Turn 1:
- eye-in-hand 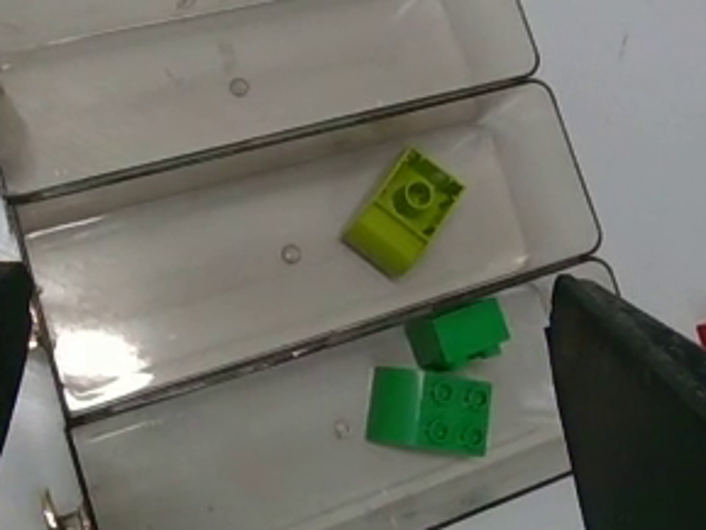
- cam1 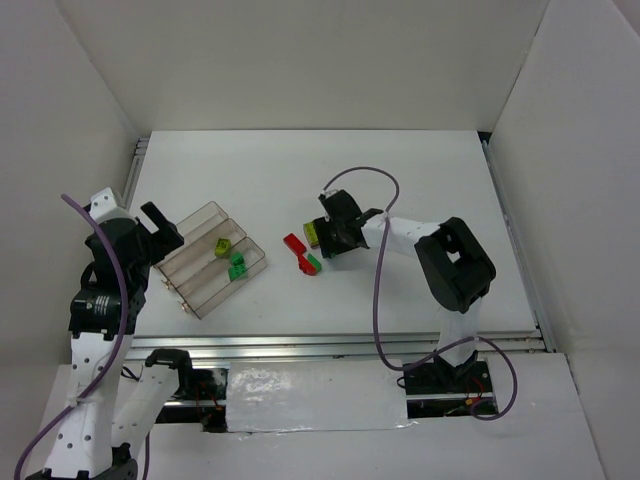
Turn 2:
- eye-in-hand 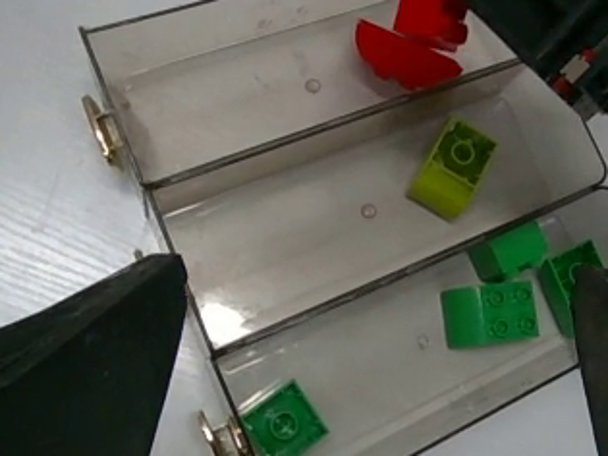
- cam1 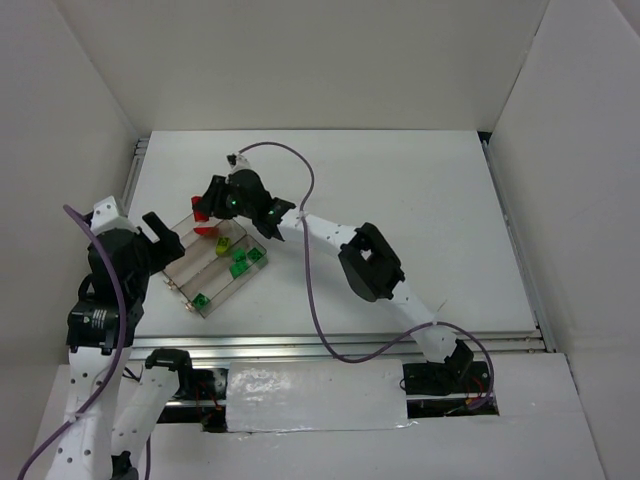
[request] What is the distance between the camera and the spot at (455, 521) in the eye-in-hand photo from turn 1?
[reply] 42.9 centimeters.
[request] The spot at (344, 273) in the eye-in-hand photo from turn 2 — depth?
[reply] Around 41.2 centimeters.
